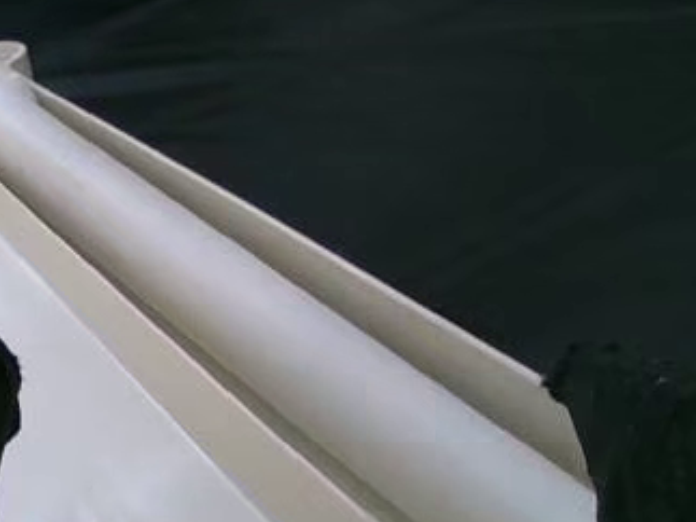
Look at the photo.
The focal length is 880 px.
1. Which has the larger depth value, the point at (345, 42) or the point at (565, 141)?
point at (345, 42)
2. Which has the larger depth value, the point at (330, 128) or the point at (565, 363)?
point at (330, 128)
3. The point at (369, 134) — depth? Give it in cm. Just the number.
37.9
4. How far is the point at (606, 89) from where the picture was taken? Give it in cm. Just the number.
39.1
